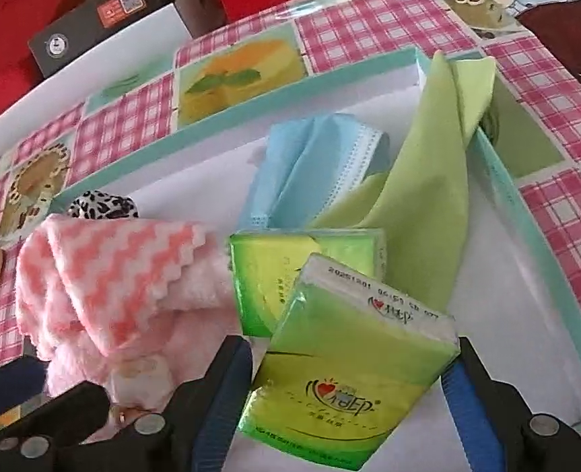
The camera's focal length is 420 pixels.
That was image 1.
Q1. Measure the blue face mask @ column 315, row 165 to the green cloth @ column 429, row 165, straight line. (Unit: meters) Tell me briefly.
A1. 0.063 m

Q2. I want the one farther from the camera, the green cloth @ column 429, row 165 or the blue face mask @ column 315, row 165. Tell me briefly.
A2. the blue face mask

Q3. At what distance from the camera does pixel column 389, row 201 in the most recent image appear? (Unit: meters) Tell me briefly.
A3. Estimated at 0.181 m.

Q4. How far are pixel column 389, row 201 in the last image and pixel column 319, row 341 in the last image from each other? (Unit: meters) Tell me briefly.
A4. Around 0.095 m, point to point.

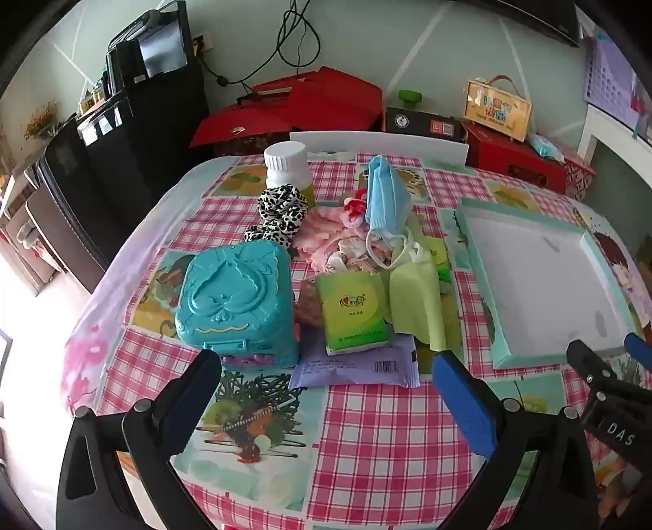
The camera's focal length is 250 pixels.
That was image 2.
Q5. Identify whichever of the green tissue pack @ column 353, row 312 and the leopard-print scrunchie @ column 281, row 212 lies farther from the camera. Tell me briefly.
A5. The leopard-print scrunchie, it's more distant.

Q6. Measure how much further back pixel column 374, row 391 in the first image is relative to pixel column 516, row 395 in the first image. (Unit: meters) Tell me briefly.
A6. By about 0.025 m.

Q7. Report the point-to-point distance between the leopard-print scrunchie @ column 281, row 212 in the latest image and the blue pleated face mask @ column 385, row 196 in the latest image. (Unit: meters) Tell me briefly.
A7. That's roughly 0.117 m.

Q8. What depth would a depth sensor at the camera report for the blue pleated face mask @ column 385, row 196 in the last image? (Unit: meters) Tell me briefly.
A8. It's roughly 0.226 m from the lens.

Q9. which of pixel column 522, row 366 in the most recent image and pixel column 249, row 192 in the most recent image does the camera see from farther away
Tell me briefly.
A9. Pixel column 249, row 192 in the most recent image sits farther back.

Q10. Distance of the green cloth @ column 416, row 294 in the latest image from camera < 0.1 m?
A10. nope

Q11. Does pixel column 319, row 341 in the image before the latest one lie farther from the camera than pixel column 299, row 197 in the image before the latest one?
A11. nope

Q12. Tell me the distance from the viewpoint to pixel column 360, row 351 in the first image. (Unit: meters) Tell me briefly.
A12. Depth: 0.103 m.

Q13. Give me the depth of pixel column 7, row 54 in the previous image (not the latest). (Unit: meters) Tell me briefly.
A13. 0.431 m, roughly.

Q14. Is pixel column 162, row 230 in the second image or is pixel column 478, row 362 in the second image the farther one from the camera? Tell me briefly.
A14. Pixel column 162, row 230 in the second image is more distant.

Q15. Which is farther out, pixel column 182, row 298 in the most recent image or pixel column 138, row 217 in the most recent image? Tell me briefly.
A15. Pixel column 138, row 217 in the most recent image is farther.

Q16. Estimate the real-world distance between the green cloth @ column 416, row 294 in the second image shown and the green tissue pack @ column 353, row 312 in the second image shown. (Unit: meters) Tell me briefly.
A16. Just about 0.063 m.

